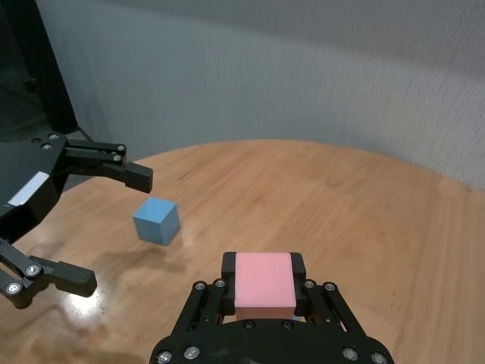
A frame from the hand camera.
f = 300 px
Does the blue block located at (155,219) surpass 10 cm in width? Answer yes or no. no
